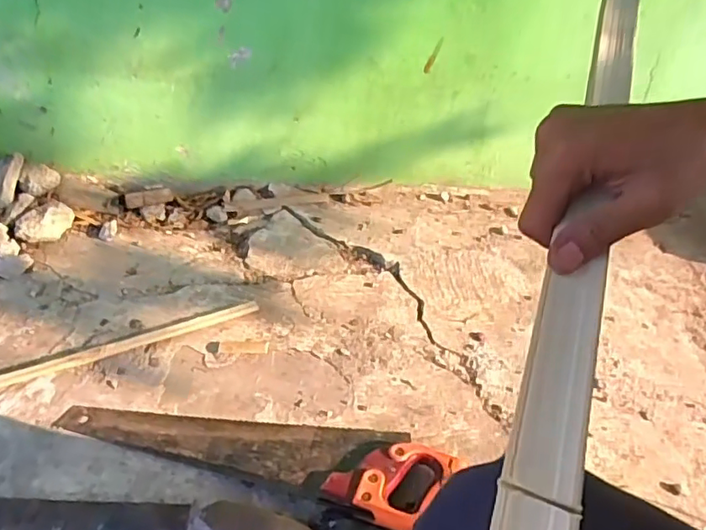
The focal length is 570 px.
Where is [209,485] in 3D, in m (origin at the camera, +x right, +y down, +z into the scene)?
(-0.175, 0.268, 0.683)

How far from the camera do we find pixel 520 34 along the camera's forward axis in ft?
3.594

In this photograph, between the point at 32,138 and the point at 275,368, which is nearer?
the point at 275,368

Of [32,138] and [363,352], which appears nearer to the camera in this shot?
[363,352]

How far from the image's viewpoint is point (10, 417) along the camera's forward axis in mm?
744

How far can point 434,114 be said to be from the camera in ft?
3.747

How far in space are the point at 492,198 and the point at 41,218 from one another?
91.4cm

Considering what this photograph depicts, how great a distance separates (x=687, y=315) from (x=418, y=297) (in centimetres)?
48.9

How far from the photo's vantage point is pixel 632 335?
999 millimetres

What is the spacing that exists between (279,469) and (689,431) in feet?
1.983

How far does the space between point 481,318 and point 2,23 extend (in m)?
0.979

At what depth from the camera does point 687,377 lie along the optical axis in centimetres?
95.5

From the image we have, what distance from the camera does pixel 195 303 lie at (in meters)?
0.939

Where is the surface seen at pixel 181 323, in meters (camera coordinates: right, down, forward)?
(-0.275, 0.094, 0.894)

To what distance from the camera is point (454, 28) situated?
3.501ft

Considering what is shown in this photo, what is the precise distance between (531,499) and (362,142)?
3.223ft

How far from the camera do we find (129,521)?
637 millimetres

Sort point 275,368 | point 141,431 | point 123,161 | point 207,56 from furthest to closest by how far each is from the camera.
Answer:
point 123,161
point 207,56
point 275,368
point 141,431

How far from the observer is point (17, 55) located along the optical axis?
3.231ft

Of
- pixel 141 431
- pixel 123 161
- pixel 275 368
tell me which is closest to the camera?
pixel 141 431

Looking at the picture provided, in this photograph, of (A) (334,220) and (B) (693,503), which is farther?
(A) (334,220)

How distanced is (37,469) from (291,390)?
340 millimetres

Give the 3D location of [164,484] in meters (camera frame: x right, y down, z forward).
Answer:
(-0.231, 0.268, 0.683)
